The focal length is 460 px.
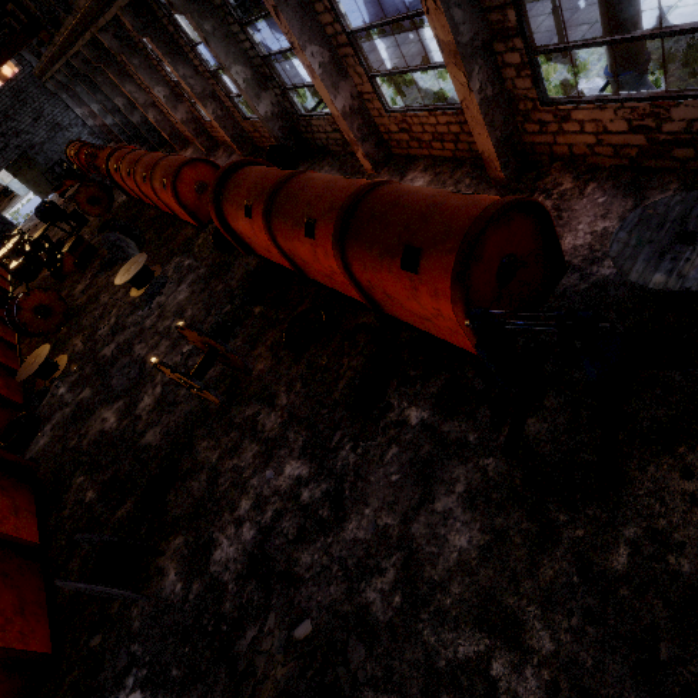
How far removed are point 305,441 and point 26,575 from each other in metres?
6.78

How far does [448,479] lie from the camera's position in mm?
6761

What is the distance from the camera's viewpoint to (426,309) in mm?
7401

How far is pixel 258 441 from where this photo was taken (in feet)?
30.4

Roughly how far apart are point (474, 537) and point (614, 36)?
24.6 feet

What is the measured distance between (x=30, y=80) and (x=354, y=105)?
4108 centimetres

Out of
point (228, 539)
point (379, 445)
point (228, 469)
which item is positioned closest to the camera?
point (379, 445)

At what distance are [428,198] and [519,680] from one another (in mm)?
6339

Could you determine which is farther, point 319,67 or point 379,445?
point 319,67

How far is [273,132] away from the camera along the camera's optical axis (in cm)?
1518

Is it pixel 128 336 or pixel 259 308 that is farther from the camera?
pixel 128 336

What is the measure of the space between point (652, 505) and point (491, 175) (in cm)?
695

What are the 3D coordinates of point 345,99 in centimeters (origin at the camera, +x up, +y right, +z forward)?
(644, -9, 1144)

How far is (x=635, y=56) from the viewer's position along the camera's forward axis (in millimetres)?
7565

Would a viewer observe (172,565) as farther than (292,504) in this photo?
Yes

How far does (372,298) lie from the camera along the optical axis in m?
9.04

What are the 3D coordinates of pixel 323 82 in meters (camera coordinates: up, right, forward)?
(6.59, -0.62, 10.95)

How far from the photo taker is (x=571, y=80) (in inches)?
430

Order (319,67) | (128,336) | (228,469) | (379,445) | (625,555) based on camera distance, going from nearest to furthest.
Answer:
(625,555)
(379,445)
(228,469)
(319,67)
(128,336)

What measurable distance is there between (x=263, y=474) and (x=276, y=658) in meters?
2.92

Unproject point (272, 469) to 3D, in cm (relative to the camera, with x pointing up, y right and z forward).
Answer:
(-221, -141, 861)

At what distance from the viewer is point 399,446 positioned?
295 inches

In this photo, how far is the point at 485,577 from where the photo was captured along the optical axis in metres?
5.80
